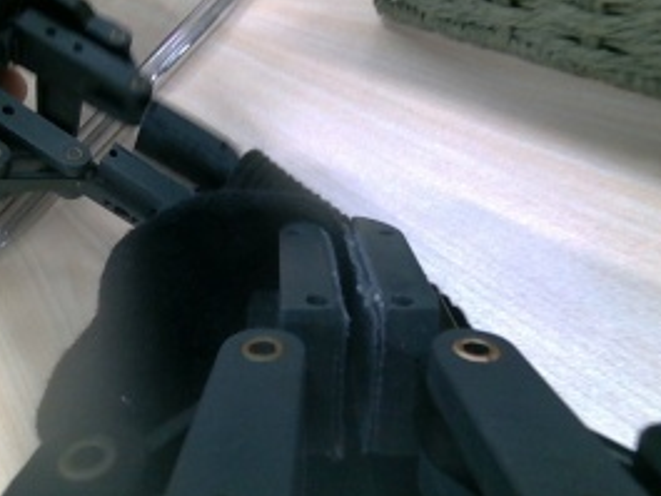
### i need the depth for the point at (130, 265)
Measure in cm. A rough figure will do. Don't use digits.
Twelve centimetres.

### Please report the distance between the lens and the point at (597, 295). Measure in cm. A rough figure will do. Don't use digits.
Fourteen centimetres.

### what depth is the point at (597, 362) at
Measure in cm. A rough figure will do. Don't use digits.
Thirteen centimetres.

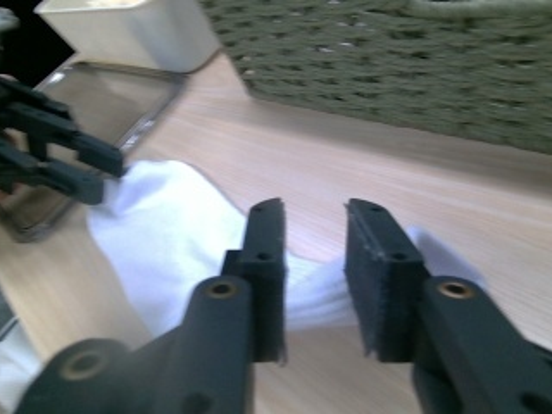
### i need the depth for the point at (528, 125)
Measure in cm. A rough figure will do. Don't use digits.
Sixteen centimetres.

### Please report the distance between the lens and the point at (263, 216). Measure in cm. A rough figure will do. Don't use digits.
Nine centimetres.

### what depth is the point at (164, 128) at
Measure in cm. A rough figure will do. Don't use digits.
Thirty-three centimetres.

